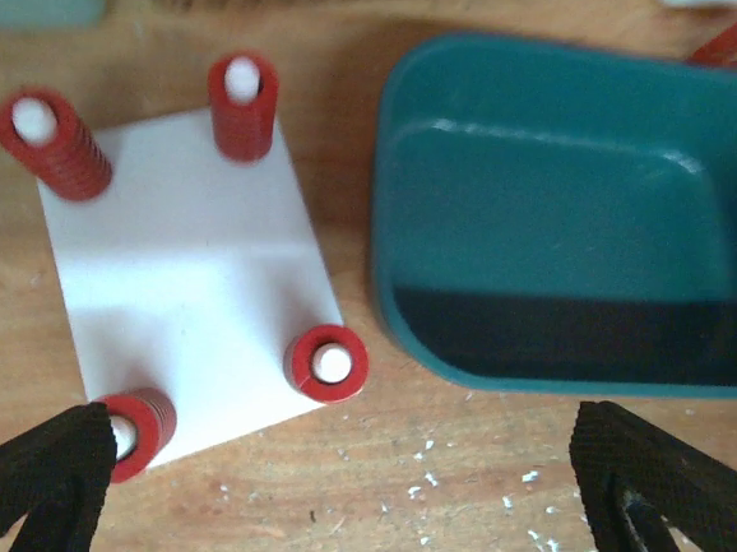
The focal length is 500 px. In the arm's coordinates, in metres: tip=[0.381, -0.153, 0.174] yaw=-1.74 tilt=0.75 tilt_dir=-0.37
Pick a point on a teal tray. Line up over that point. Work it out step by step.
Teal tray: at (554, 198)
Where the gripper would land: (288, 411)
Offset right in the picture ≈ 0.153 m
Offset up in the picture ≈ 0.118 m
Picture right, in the arm's axes = (cos(yaw), sin(yaw)) = (cos(-1.74), sin(-1.74)) = (-0.168, -0.986)
Picture up, in the arm's axes = (-sin(yaw), cos(yaw)) = (0.986, -0.168)
Move = offset right × picture right + offset up × picture up = 0.153 × (-0.168, -0.986) + 0.118 × (0.986, -0.168) = (0.091, -0.171) m
New position = tip + move = (0.381, -0.153) + (0.091, -0.171) = (0.472, -0.324) m
Distance to move = √(0.091² + (-0.171)²) = 0.194 m
Lined up to begin with (within 0.02 m)? 0.194 ≥ 0.02, so no
